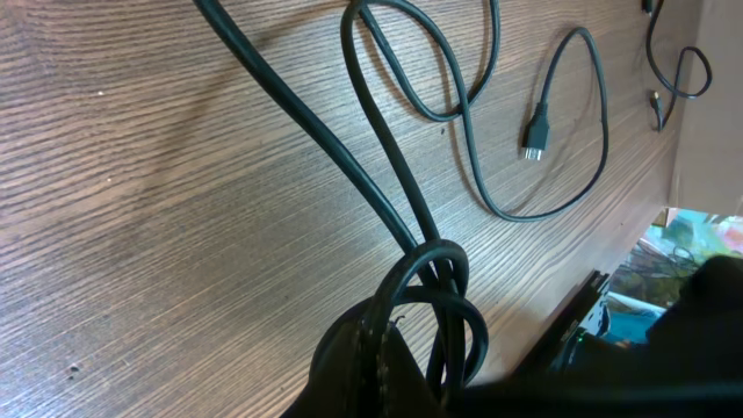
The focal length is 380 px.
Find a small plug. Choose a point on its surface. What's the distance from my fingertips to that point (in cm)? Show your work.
Where the fingertips would meet: at (368, 343), depth ≈ 9.5 cm
Small plug: at (538, 128), depth ≈ 34.2 cm
Ahead = object depth − fingertip depth = 34.2 − 9.5 = 24.7 cm
Right of the fingertips ≈ 15.2 cm
Down from the fingertips ≈ -10.8 cm
Total distance = √(ahead² + right² + down²) = √(24.7² + 15.2² + (-10.8)²) = 30.9 cm
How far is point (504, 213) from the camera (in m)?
0.350
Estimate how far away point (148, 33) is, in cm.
14.6
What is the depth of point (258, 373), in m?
0.213
